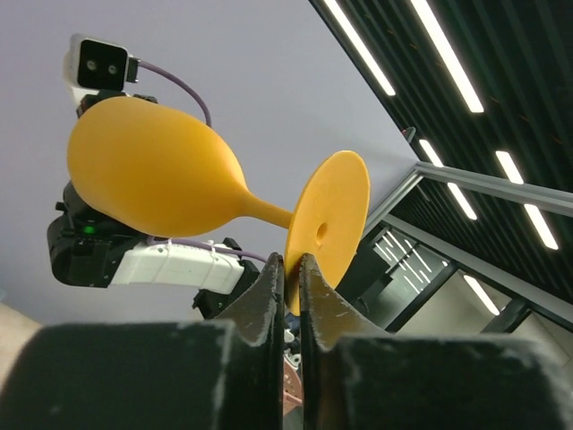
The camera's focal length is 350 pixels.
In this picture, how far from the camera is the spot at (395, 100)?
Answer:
331.4 cm.
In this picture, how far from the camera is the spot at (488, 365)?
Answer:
3.1 cm.
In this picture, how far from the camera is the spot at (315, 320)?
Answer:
7.9 cm.
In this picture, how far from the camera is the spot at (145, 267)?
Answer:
41.5 cm.
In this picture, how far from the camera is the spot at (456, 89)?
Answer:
251.9 cm.
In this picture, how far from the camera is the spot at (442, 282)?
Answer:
458.3 cm.
